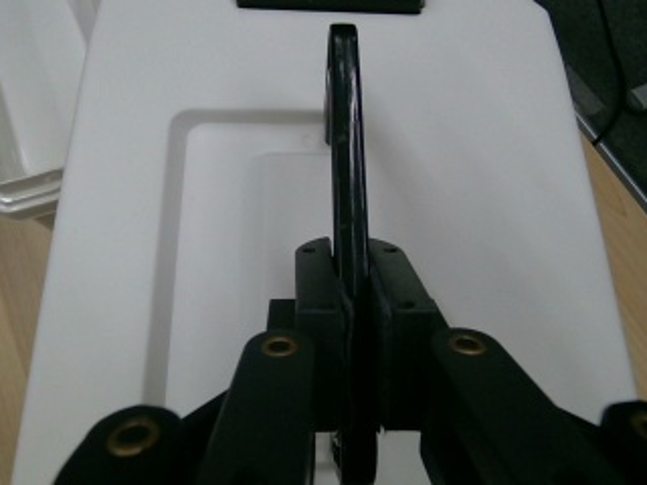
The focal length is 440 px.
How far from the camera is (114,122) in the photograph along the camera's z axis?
6.23 inches

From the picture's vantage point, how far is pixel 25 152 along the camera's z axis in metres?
0.354

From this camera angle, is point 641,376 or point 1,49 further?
point 1,49

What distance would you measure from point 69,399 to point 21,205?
0.713ft

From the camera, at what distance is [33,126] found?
363mm

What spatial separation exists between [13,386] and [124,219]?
0.839ft

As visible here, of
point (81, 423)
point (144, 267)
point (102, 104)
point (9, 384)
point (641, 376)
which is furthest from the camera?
point (641, 376)

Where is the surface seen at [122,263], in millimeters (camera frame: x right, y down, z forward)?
(-62, 7, 133)

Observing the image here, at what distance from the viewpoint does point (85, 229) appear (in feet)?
0.449

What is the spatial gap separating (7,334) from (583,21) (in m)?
1.636

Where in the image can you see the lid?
(490, 182)

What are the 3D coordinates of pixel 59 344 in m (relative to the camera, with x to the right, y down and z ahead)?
(-0.072, 0.028, 0.118)

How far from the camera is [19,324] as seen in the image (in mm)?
321

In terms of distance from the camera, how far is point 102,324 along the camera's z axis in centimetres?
12.3

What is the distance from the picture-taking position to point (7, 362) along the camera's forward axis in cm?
31.2

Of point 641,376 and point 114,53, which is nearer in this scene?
point 114,53

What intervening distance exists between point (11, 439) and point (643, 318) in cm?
48.7

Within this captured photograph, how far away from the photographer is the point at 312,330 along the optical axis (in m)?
0.076
